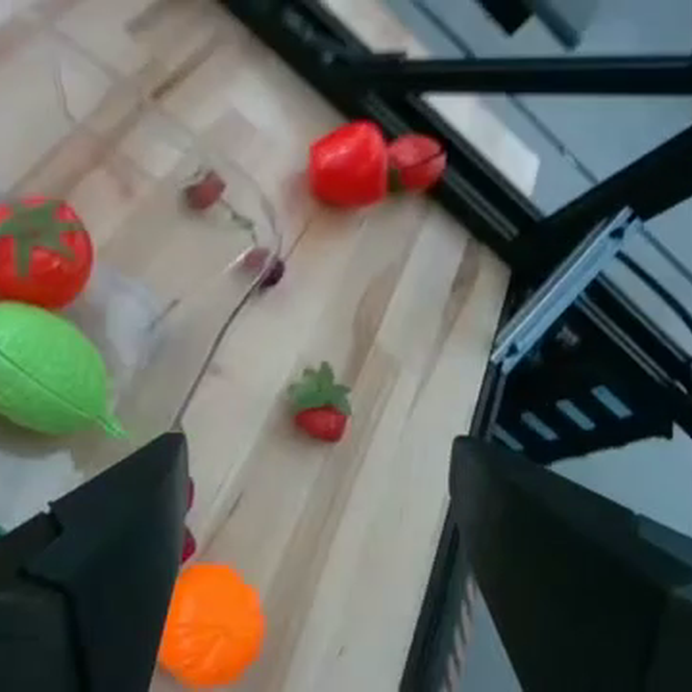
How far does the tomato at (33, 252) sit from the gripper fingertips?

209mm.

